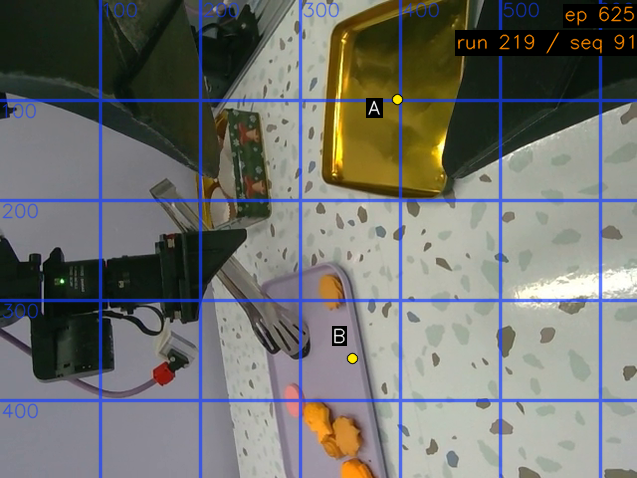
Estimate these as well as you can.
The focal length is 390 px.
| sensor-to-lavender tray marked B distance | 44.4 centimeters |
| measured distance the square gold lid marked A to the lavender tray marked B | 28.3 centimeters |
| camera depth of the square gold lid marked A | 37.2 centimeters |
